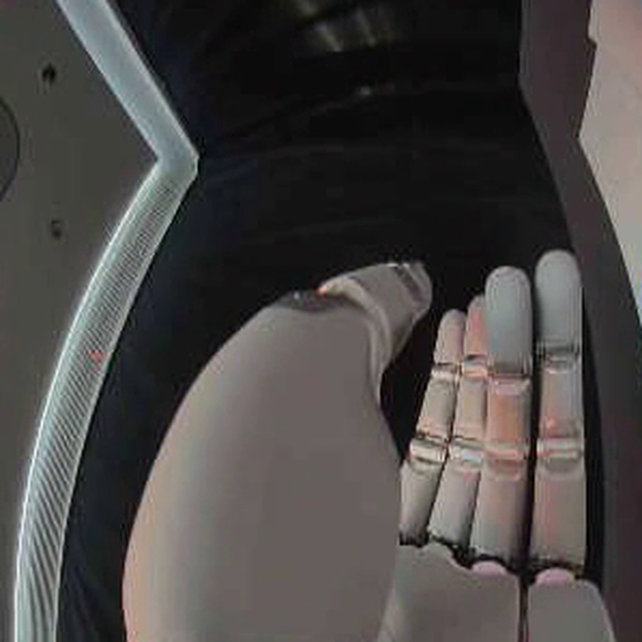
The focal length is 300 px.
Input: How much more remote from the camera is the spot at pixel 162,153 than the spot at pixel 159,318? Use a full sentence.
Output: Subtracting the depth of the spot at pixel 159,318 from that of the spot at pixel 162,153 gives 24.1 cm.
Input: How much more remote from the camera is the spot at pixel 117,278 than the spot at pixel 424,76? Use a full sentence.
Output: Subtracting the depth of the spot at pixel 424,76 from that of the spot at pixel 117,278 gives 27.0 cm.
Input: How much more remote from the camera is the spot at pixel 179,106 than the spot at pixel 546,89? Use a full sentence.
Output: Subtracting the depth of the spot at pixel 546,89 from that of the spot at pixel 179,106 gives 96.2 cm.
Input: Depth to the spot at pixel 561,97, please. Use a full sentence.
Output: In this image, the depth of the spot at pixel 561,97 is roughly 27.0 cm.
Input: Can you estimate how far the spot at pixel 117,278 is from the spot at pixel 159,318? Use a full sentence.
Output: distance from the spot at pixel 159,318 to the spot at pixel 117,278 is roughly 34.1 cm
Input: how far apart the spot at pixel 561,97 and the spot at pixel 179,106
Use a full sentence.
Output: A string stretched from the spot at pixel 561,97 to the spot at pixel 179,106 would measure 155.0 cm.
